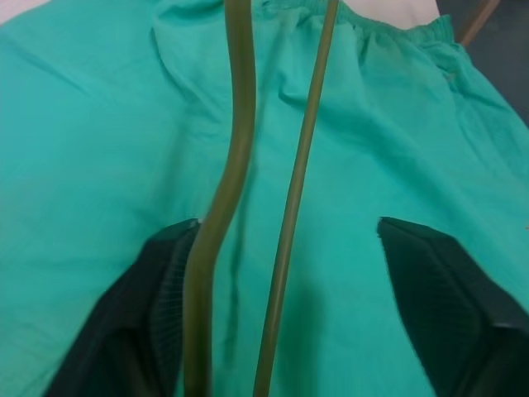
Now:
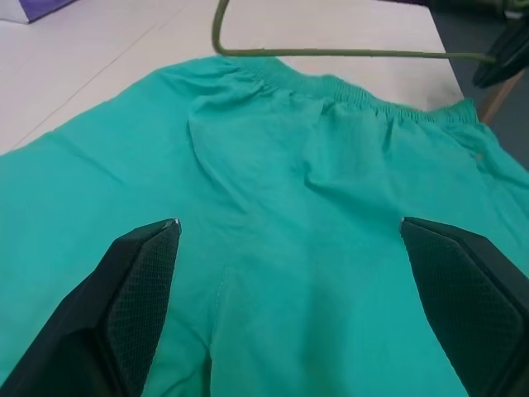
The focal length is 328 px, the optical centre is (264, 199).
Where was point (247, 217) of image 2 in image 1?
[220, 127]
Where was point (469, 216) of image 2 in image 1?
[436, 131]
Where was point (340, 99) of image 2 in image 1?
[317, 12]
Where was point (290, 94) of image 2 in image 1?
[263, 4]
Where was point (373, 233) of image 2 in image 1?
[345, 145]
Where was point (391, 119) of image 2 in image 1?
[368, 35]
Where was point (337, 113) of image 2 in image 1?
[313, 26]
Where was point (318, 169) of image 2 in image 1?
[293, 82]
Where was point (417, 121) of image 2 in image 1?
[393, 38]
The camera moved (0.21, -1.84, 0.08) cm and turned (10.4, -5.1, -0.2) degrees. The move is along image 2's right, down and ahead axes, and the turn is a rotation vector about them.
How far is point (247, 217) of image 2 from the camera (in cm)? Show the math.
Match in image 1: (220, 127)
Lens distortion: small
Without the rotation = (220, 127) rotated by (-10.4, 5.1, 0.2) degrees = (250, 188)
Shift in y = 188 - 217 = -29 px
Pixels from centre = 188 - 199 = -11 px
Depth = (focal length × move down - pixels from centre × move ahead) / shift = (328 × (-1.84) - (-11) × 0.08) / (-29) = (-603.52 - (-0.88)) / (-29) = -602.64 / (-29) = 20.8 cm
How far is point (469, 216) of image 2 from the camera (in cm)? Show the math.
Match in image 1: (436, 131)
Lens distortion: small
Without the rotation = (436, 131) rotated by (-10.4, 5.1, 0.2) degrees = (471, 190)
Shift in y = 190 - 216 = -26 px
Pixels from centre = 190 - 199 = -9 px
Depth = (focal length × move down - pixels from centre × move ahead) / shift = (328 × (-1.84) - (-9) × 0.08) / (-26) = (-603.52 - (-0.72)) / (-26) = -602.8 / (-26) = 23.2 cm
